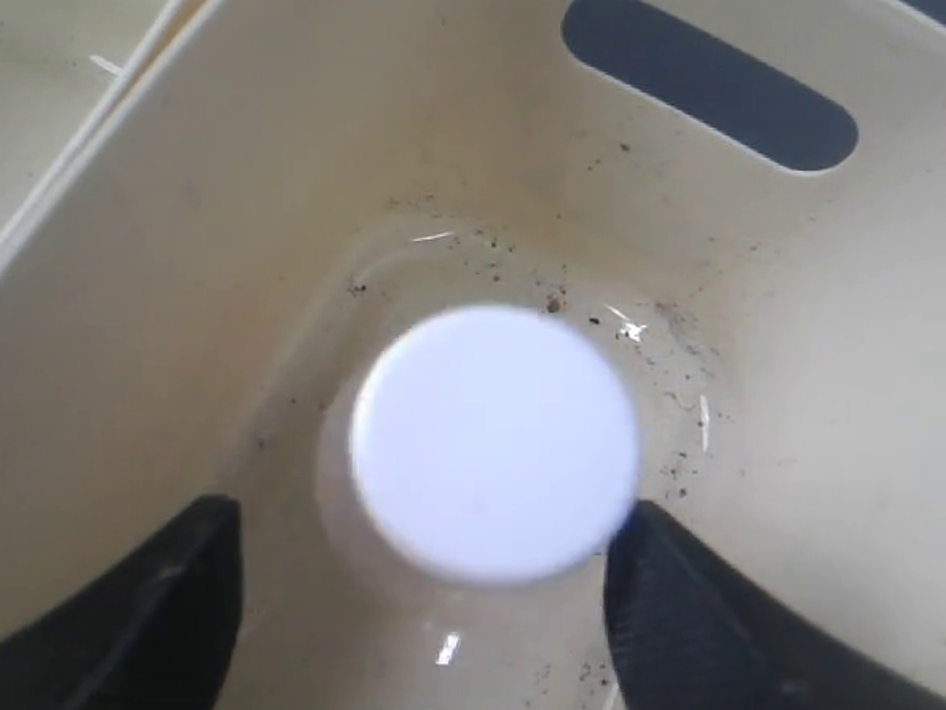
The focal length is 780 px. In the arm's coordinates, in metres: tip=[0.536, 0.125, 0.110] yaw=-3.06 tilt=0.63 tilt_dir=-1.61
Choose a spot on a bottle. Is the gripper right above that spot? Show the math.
Bottle: at (492, 442)
Spot straight below the gripper: (429, 551)
Offset right in the picture ≈ 0.006 m
Offset up in the picture ≈ 0.014 m
Picture right, in the arm's axes = (cos(yaw), sin(yaw)) = (cos(-3.06), sin(-3.06)) = (-0.997, -0.082)
Picture up, in the arm's axes = (-sin(yaw), cos(yaw)) = (0.082, -0.997)
Move = offset right · picture right + offset up · picture up = 0.006 · (-0.997, -0.082) + 0.014 · (0.082, -0.997) = (-0.005, -0.014) m
Target = tip + move = (0.536, 0.125) + (-0.005, -0.014) = (0.531, 0.111) m
Distance to move = √((-0.005)² + (-0.014)²) = 0.015 m
Lined up (within 0.02 m)? 0.015 < 0.02, so yes
